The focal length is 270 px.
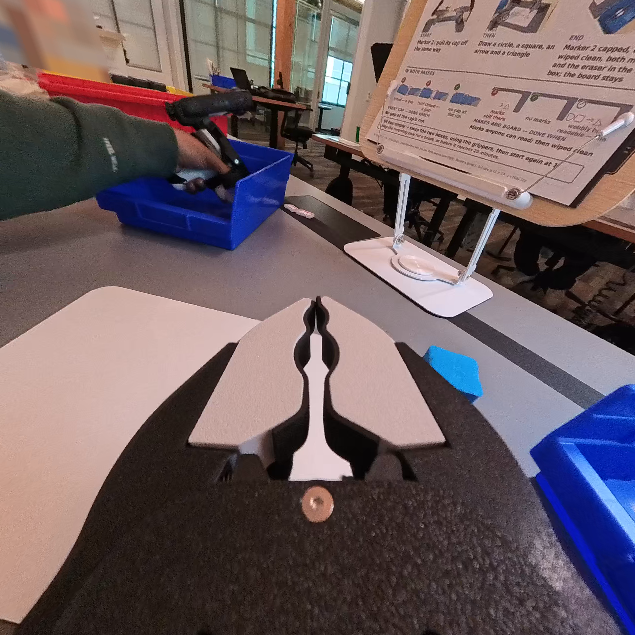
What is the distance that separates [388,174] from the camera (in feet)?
5.974

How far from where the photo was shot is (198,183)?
0.433m

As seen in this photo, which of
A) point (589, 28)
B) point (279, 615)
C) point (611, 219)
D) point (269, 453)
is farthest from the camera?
point (611, 219)

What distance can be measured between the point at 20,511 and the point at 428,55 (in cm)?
57.4

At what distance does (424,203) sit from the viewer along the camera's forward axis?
3.175 metres

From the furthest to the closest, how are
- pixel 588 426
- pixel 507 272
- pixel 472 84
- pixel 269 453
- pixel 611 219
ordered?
pixel 507 272 → pixel 611 219 → pixel 472 84 → pixel 588 426 → pixel 269 453

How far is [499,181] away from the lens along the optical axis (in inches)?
11.54

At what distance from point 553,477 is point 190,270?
1.337ft

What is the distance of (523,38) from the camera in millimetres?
277

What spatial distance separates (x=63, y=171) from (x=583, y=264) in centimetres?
225.1

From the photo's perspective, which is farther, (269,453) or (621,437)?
(621,437)

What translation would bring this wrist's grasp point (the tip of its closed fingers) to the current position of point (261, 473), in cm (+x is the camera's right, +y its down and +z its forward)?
(-1.2, 4.2, -8.7)

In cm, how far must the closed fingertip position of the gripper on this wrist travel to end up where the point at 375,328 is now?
4.9

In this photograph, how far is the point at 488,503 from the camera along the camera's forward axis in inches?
2.08

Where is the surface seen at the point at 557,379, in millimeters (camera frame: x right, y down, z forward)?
(276, 71, 307)

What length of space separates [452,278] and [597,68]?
0.261m

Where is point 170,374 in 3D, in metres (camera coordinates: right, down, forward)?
(-0.126, 0.048, 0.227)

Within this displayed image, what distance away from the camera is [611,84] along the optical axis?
0.236m

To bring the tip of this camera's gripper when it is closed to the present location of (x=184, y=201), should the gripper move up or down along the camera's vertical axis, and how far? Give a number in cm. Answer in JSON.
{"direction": "up", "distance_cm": 21.5}

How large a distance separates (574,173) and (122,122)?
19.81 inches

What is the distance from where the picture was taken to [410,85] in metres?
0.361

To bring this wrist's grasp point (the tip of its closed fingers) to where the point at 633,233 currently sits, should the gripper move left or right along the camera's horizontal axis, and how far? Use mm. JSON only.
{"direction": "right", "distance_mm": 1155}

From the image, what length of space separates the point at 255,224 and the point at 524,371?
1.463 feet

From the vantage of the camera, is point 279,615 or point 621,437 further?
point 621,437

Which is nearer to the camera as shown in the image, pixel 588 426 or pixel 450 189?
pixel 588 426

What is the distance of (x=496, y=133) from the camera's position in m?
0.295

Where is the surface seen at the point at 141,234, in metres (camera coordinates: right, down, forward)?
(-0.266, -0.125, 0.402)
